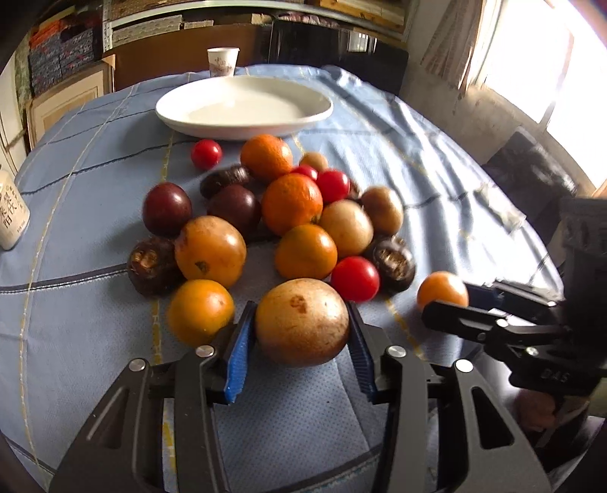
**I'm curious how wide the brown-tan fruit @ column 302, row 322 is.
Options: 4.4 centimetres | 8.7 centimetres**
4.4 centimetres

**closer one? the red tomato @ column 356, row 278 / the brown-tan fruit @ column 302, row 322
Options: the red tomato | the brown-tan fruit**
the brown-tan fruit

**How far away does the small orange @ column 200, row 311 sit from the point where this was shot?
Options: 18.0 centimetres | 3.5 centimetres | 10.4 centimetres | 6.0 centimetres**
10.4 centimetres

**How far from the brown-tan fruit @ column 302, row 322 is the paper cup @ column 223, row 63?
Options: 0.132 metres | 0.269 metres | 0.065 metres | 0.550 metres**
0.550 metres

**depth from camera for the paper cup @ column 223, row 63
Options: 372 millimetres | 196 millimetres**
372 millimetres

